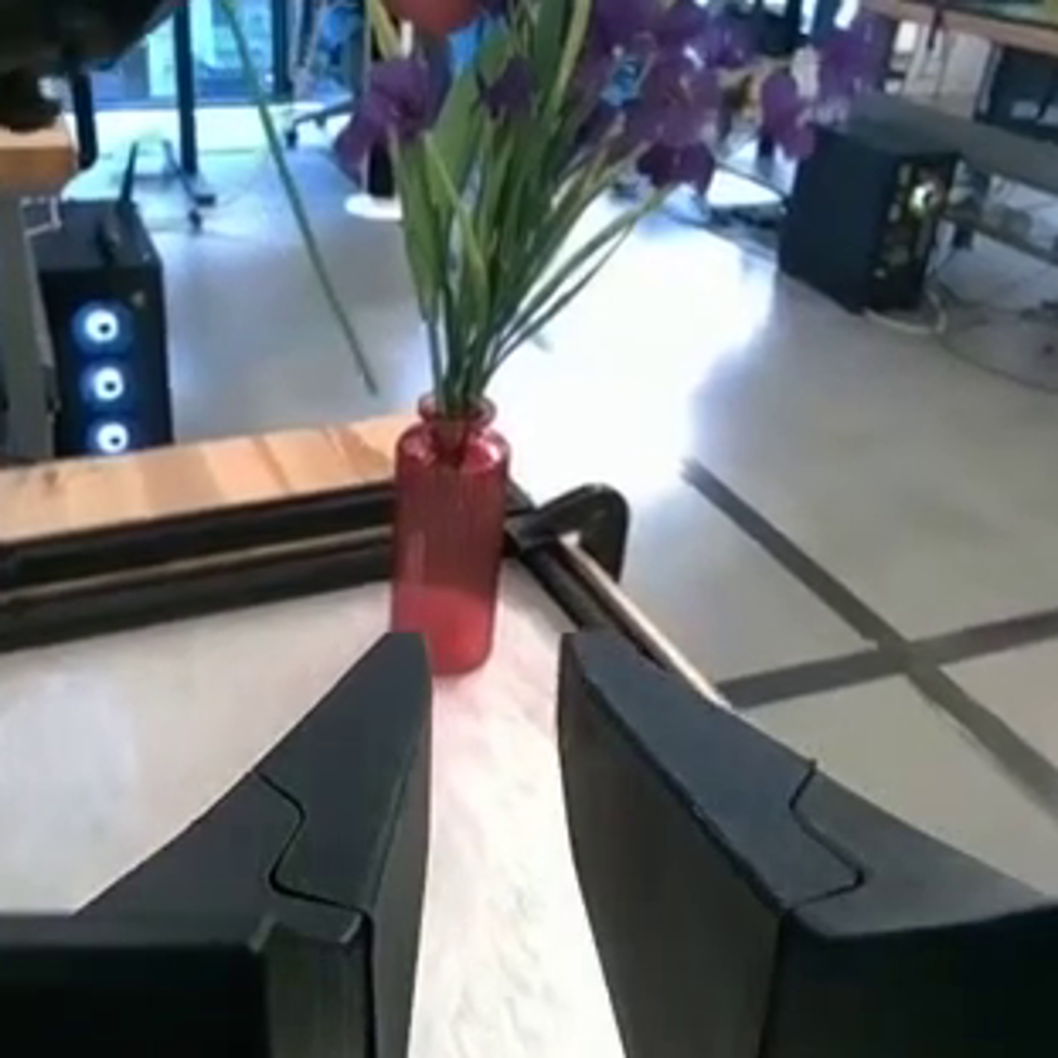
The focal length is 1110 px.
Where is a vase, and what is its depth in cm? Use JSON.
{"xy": [447, 539], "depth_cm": 48.8}
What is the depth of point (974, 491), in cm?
246.8
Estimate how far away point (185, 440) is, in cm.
247.1
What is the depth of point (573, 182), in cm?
37.2
